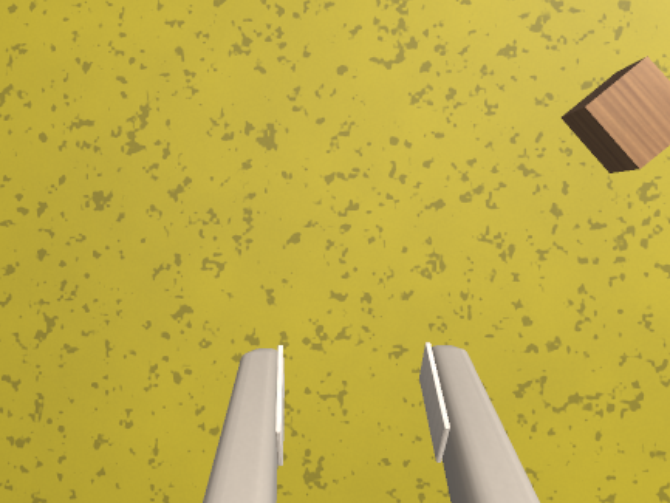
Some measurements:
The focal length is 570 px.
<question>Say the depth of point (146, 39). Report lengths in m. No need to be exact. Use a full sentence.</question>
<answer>Measured from the camera, point (146, 39) is 0.16m away.</answer>
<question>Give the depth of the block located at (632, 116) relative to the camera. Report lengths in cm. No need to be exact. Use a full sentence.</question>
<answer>The depth of the block located at (632, 116) is 14cm.</answer>
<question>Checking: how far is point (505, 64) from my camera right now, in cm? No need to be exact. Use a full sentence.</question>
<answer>Point (505, 64) is at a depth of 16cm.</answer>
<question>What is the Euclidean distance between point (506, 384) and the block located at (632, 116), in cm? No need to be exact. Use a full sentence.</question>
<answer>Measured in 3D, the distance from point (506, 384) to the block located at (632, 116) is 8cm.</answer>
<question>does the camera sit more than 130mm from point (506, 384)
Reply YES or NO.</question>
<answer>YES</answer>
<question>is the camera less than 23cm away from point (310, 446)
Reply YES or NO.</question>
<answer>YES</answer>
